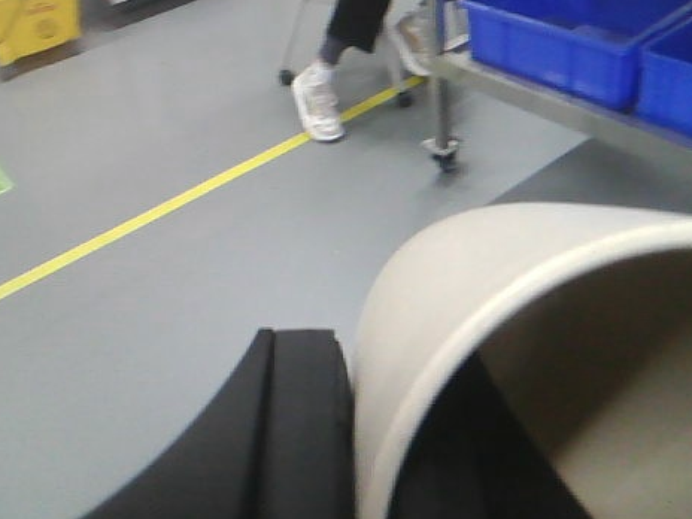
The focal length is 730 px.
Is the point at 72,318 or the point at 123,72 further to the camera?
the point at 123,72

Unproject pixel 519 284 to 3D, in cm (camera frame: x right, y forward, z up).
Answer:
(2.0, 8.4, -0.3)

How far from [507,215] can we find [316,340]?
39 millimetres

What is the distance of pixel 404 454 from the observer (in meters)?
0.08

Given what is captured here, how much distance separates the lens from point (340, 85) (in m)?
2.59

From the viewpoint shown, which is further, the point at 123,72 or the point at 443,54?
the point at 123,72

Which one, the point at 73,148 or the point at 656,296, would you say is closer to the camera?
the point at 656,296

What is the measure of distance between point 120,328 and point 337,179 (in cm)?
73.8

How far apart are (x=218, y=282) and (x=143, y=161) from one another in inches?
28.27

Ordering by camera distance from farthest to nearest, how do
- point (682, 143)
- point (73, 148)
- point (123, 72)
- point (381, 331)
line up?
point (123, 72) → point (73, 148) → point (682, 143) → point (381, 331)

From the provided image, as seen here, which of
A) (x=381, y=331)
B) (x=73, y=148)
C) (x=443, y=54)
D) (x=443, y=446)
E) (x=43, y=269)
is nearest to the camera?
(x=443, y=446)

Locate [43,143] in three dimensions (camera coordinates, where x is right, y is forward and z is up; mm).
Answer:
(-1052, 2567, 405)

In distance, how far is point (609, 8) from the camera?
1764 mm

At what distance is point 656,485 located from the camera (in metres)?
0.14

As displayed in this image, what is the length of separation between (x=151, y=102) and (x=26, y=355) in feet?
4.07

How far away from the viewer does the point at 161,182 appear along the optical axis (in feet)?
7.43

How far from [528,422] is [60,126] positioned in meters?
2.76

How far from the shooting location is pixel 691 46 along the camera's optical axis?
1.52 metres

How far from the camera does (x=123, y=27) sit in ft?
10.86

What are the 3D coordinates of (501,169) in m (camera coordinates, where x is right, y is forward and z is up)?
(0.443, 2.070, 0.256)

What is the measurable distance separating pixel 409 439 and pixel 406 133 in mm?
2251

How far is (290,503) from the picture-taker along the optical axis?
0.261 ft

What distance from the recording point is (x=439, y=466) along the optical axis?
8.5cm
